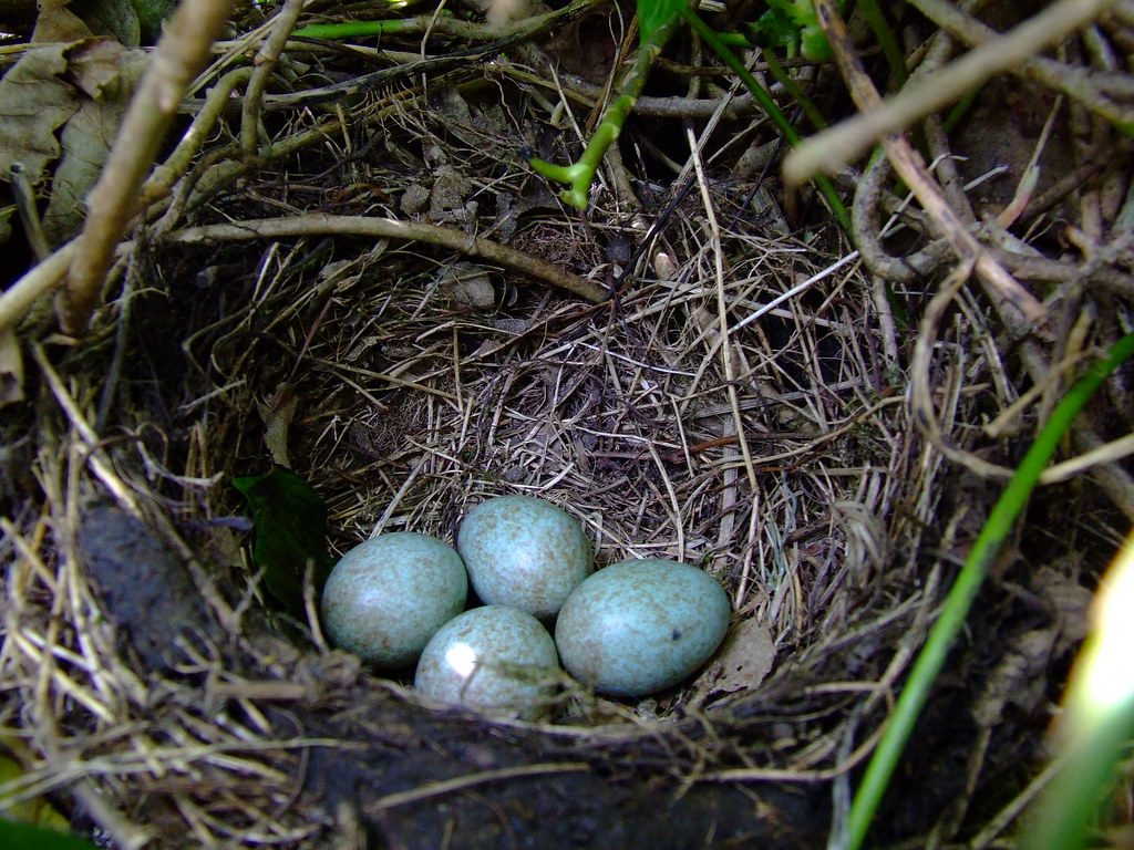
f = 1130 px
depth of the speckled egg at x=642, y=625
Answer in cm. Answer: 18.7 cm
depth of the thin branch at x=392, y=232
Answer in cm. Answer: 21.5 cm
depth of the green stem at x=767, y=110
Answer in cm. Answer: 20.1 cm
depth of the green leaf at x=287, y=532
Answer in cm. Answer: 19.8 cm
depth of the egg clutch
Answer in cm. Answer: 19.7 cm
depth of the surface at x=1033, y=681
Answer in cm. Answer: 15.7 cm
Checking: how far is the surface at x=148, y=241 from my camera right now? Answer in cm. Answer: 18.8 cm
